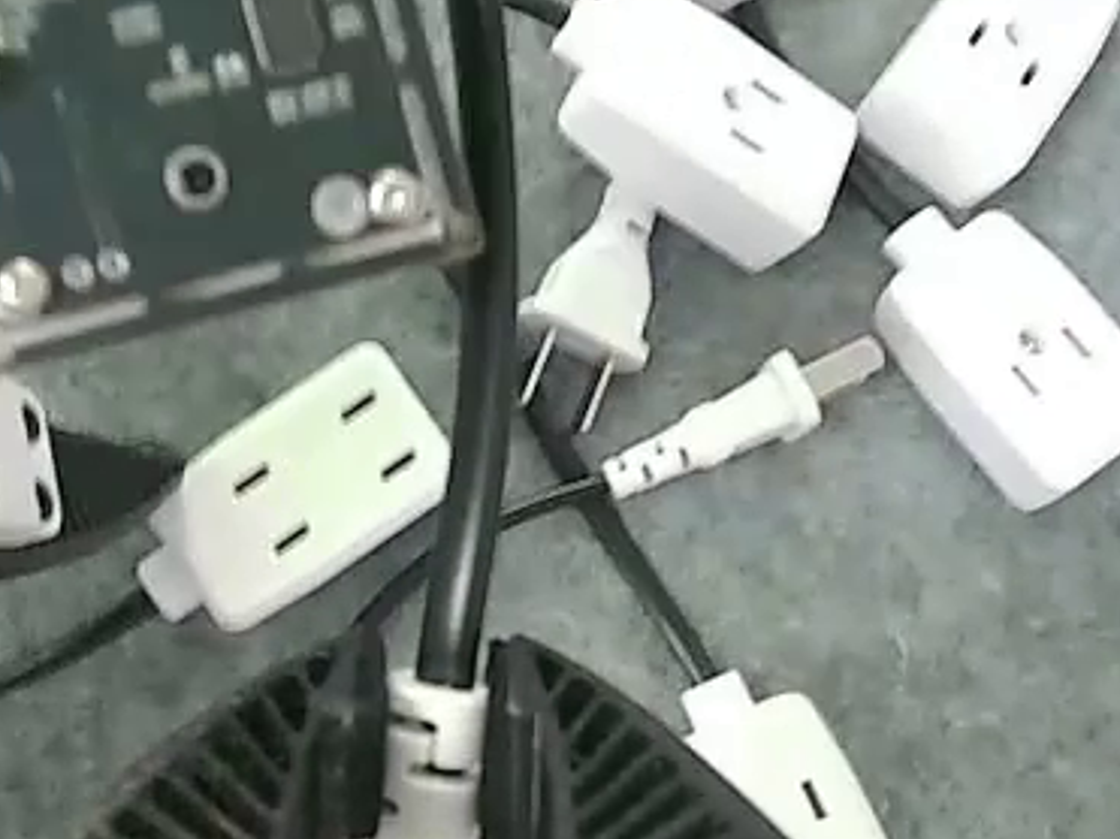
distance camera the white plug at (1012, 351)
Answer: Looks like 0.244 m.
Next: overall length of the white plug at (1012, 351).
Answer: It comes to about 0.056 m.
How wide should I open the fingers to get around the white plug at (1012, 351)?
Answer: That'd be about 0.033 m.
